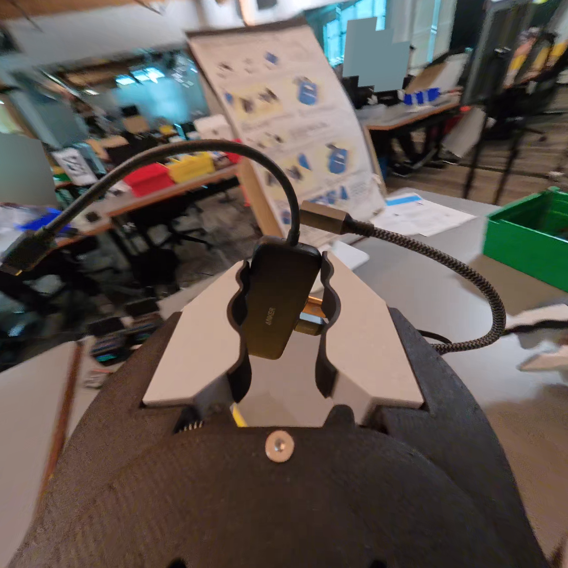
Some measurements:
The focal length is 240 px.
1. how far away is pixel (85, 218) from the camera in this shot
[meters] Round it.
roughly 1.48 meters
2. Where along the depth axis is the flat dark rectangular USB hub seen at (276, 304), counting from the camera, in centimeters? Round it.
roughly 15 centimeters
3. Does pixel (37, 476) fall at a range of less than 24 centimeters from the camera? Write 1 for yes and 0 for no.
0
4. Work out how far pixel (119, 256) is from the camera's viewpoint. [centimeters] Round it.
roughly 269 centimeters
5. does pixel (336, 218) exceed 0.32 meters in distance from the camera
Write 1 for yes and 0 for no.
0
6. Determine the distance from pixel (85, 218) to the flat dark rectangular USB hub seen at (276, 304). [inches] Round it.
roughly 73 inches
